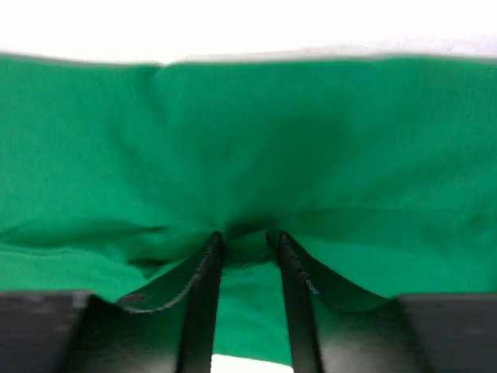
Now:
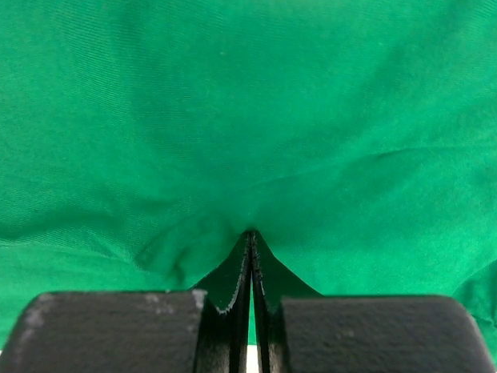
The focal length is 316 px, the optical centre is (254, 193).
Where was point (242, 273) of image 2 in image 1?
on the gripper
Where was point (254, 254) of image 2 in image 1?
on the gripper
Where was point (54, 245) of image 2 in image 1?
[82, 259]
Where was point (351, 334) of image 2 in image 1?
on the gripper
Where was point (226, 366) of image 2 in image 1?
on the gripper
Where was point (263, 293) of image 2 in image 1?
on the gripper
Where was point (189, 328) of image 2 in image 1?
on the gripper
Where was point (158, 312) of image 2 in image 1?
on the gripper
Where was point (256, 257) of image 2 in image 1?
on the gripper
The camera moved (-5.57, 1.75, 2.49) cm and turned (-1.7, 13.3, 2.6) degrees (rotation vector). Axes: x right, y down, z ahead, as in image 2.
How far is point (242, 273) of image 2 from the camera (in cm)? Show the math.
In image 1: it moves with the camera, so can't triangulate
Depth by eye ≈ 9.5 cm
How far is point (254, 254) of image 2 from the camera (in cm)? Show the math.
In image 1: it moves with the camera, so can't triangulate
Depth by eye ≈ 11.4 cm
